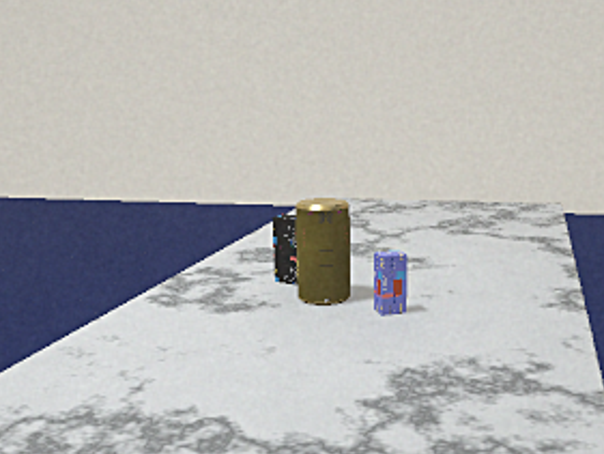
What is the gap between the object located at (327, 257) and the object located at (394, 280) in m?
0.05

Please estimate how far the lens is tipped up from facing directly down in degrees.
79

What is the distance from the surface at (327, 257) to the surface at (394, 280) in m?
0.09

